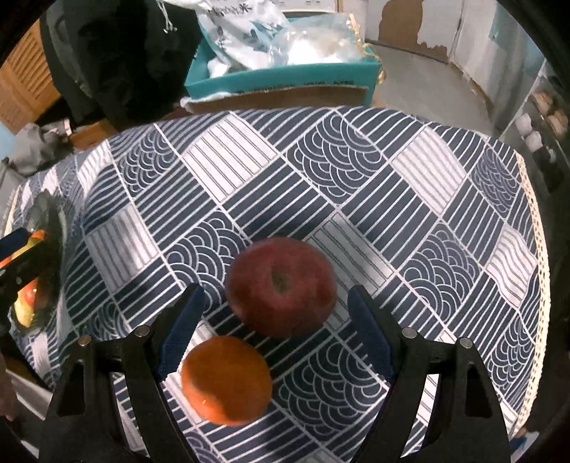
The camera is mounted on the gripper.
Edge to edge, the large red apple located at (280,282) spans 65mm.
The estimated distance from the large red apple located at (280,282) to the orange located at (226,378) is 65mm.
